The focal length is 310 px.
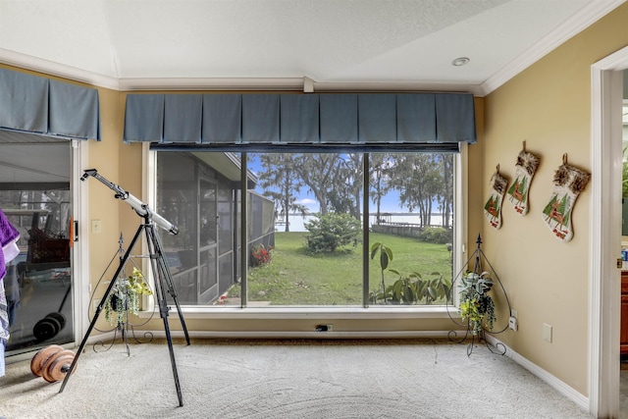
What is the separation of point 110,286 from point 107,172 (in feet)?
4.28

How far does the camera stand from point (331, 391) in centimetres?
210

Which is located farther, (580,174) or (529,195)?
(529,195)

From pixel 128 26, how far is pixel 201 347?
2573 millimetres

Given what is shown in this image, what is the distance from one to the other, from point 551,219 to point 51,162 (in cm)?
399

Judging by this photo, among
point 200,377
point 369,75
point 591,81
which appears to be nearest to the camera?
point 591,81

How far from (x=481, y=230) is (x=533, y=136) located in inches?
38.6

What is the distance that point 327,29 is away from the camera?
2.07 m

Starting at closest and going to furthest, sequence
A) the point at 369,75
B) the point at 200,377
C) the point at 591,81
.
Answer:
the point at 591,81 → the point at 200,377 → the point at 369,75

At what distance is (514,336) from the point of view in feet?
8.35

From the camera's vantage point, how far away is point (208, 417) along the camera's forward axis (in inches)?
72.1

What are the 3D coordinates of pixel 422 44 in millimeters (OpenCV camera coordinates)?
(786, -1195, 2227)

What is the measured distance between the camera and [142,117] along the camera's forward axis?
9.23 ft

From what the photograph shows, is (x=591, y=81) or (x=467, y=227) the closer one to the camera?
(x=591, y=81)

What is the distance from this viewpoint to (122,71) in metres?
2.67

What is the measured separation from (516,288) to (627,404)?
90cm

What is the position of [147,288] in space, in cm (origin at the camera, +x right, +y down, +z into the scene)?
(-146, 70, 269)

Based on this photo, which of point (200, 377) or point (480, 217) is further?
point (480, 217)

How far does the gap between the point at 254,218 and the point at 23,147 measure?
1.97m

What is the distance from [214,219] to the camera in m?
3.07

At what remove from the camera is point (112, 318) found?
2809 millimetres

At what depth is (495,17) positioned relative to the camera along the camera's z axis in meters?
1.92

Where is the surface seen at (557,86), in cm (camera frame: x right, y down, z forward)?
(169, -85, 213)
